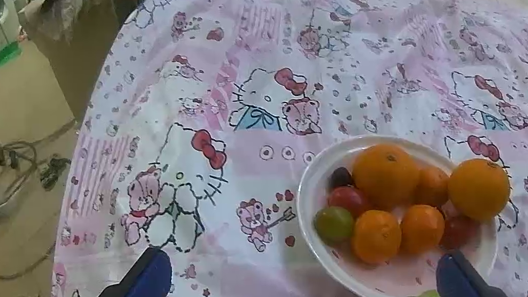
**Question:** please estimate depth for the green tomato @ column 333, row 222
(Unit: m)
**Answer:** 0.252 meters

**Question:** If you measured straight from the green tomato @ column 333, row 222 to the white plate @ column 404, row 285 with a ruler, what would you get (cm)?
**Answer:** 8.2 centimeters

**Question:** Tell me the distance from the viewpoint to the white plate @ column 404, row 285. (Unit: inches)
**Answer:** 9.5 inches

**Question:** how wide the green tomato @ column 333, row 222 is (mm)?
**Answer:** 31 millimeters

